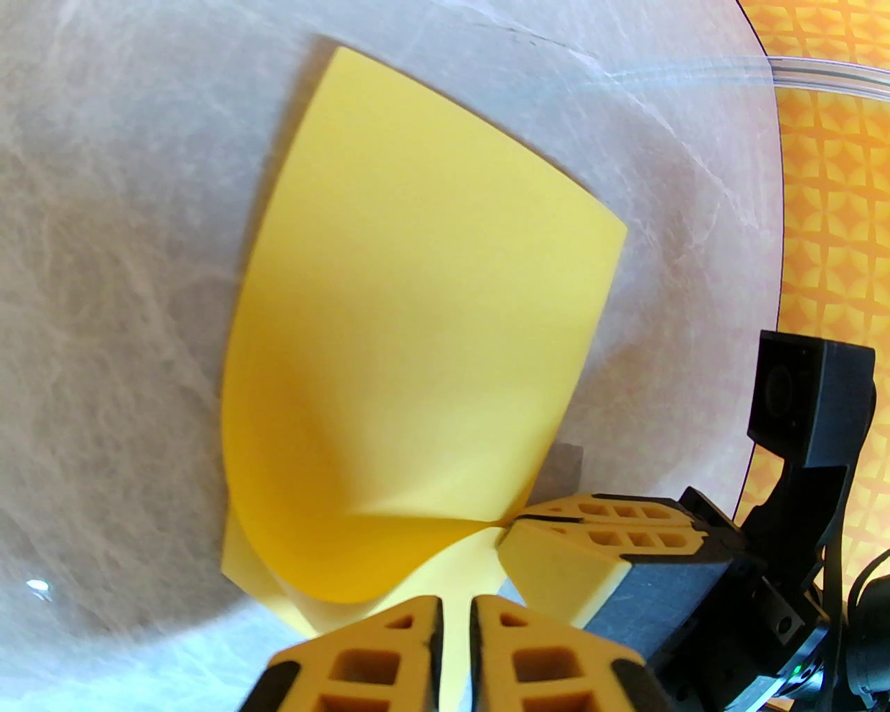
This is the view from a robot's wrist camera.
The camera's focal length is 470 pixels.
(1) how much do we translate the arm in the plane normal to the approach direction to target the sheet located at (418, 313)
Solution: The sideways and vertical offset from the gripper's axis to the sheet is 0.1 in to the right and 1.9 in up.
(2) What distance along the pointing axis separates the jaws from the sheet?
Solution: The gripper's remaining advance to be level with the sheet is 1.4 in.
